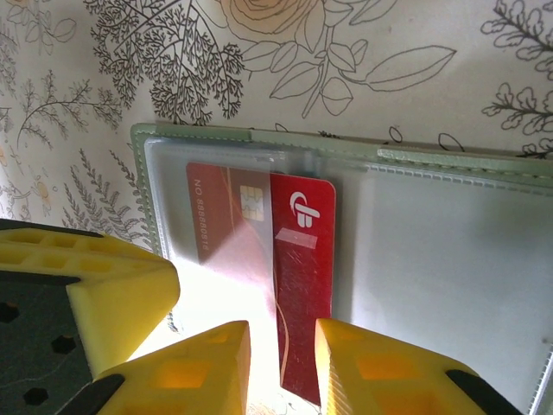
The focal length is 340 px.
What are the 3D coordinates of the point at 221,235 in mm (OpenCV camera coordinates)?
(-22, 11, 127)

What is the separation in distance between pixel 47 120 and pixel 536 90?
219 millimetres

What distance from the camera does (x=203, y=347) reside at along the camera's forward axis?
0.241 feet

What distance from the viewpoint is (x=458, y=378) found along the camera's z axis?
0.060 m

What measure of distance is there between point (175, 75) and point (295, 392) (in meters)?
0.129

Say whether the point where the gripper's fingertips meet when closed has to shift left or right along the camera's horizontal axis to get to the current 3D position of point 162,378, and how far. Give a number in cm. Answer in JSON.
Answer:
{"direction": "left", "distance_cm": 2.5}

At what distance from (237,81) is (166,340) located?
155 mm

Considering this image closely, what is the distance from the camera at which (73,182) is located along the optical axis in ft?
0.638

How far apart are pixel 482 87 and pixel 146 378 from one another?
0.298 ft

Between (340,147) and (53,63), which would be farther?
(53,63)

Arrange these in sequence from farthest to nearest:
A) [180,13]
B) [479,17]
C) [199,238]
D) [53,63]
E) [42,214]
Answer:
1. [42,214]
2. [53,63]
3. [199,238]
4. [180,13]
5. [479,17]

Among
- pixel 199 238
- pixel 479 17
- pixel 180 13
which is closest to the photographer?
pixel 479 17

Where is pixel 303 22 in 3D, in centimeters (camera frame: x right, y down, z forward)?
(0.7, -4.9, 8.9)

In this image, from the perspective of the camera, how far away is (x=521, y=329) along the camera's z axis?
8.2 cm

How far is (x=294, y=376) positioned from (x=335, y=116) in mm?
95

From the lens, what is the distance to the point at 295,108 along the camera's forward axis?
0.100m

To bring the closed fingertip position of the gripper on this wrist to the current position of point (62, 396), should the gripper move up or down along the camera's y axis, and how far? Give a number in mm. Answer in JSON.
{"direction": "down", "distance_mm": 21}

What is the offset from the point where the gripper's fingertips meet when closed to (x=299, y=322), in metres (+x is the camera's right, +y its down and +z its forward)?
(0.006, 0.004, 0.024)

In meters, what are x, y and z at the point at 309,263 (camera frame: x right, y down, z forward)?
(0.010, 0.017, 0.105)

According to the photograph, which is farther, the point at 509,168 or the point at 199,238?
the point at 199,238

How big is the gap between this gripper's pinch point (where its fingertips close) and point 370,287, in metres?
0.031

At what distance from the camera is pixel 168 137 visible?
0.441 ft

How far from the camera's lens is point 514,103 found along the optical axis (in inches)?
2.78

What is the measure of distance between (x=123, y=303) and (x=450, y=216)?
0.323 ft

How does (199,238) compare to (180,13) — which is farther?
(199,238)

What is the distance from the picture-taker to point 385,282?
0.331 ft

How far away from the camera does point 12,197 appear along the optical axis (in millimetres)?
261
